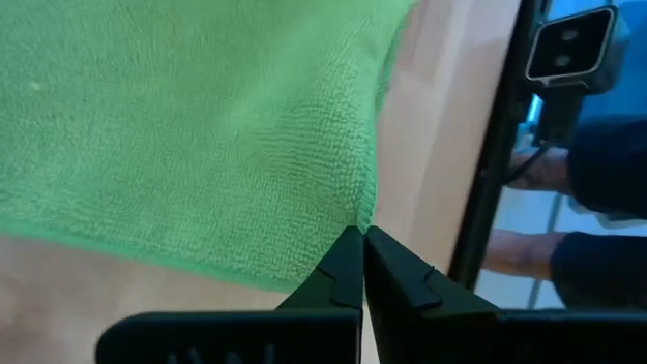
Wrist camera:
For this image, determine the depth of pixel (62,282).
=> 12.8 cm
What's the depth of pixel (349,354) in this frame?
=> 3.6 cm
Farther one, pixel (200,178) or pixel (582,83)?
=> pixel (582,83)
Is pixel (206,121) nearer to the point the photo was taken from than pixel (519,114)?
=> yes
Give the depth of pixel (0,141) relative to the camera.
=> 11.6 cm
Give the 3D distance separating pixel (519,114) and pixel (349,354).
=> 25.1 cm
